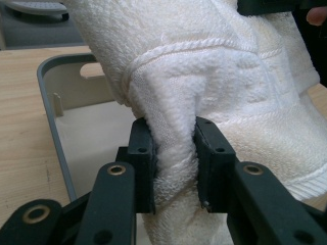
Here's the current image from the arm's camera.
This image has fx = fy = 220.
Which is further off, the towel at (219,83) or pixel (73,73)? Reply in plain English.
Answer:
Between the towel at (219,83) and pixel (73,73), the greater distance from the camera belongs to pixel (73,73).
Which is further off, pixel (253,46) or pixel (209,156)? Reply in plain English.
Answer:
Between pixel (253,46) and pixel (209,156), the greater distance from the camera belongs to pixel (253,46).
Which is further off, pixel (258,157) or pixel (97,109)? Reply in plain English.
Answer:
Between pixel (258,157) and pixel (97,109), the greater distance from the camera belongs to pixel (97,109).
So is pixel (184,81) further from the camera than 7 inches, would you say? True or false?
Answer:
False
